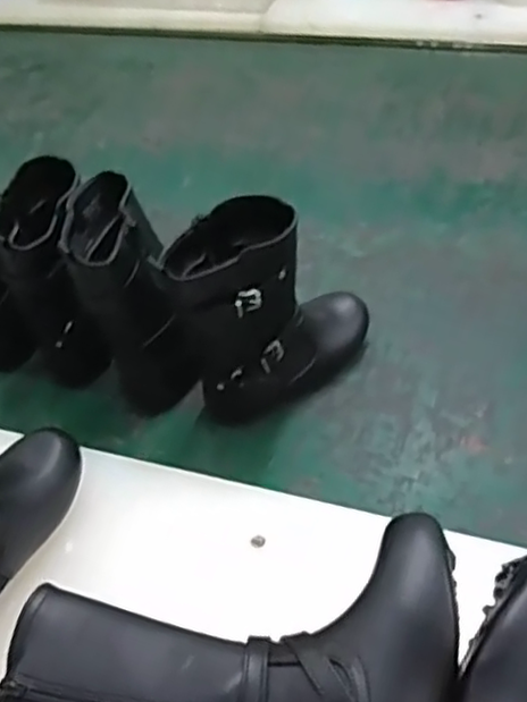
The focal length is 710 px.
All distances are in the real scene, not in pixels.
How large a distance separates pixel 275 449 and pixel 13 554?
21.9 centimetres

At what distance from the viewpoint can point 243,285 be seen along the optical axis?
48.3 cm

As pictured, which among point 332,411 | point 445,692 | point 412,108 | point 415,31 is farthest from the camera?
point 415,31

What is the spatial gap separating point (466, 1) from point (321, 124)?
39.4 cm

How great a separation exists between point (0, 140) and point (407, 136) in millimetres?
562

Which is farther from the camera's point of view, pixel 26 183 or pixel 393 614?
pixel 26 183

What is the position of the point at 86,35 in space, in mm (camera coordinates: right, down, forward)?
(-311, -556, 1222)

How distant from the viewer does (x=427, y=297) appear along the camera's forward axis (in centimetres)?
69.4

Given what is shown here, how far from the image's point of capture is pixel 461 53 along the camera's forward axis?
1.082 m

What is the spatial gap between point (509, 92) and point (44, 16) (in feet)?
2.726

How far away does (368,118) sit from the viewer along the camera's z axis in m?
0.964

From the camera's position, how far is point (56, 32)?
48.89 inches

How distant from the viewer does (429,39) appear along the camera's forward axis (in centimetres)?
110.5

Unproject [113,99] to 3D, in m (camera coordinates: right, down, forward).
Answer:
(-0.230, -0.386, 1.069)

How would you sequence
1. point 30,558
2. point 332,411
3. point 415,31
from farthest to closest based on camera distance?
point 415,31 → point 332,411 → point 30,558

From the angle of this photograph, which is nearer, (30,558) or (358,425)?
(30,558)

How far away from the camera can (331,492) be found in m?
0.545

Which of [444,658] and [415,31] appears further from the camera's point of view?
[415,31]

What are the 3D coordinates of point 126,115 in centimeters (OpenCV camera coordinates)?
(-20.0, -34.5, 102.0)

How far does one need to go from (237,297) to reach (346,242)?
1.022 ft

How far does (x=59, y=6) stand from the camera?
1.271 metres

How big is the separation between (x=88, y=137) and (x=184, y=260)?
22.51 inches

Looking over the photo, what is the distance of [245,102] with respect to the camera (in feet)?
3.332
